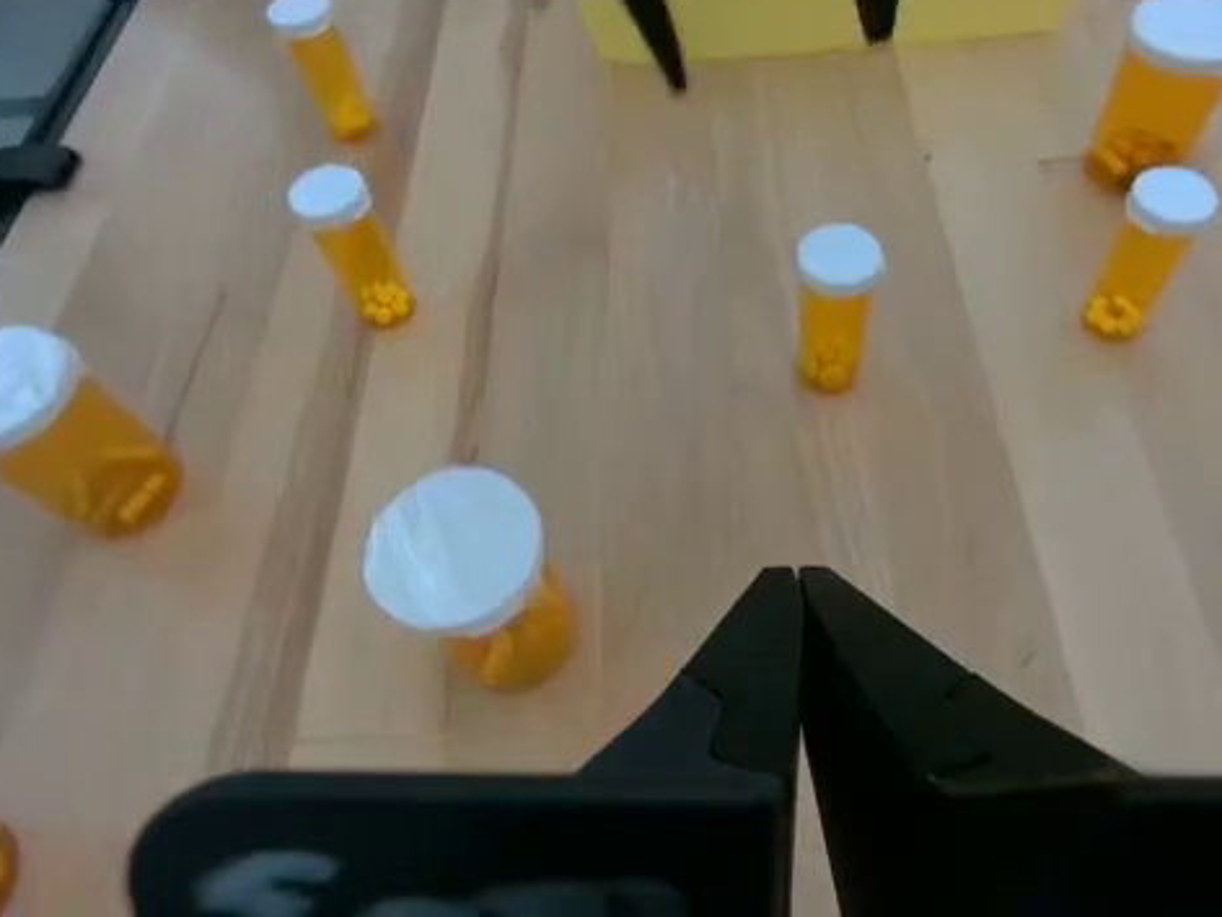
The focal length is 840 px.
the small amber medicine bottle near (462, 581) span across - 37 mm.
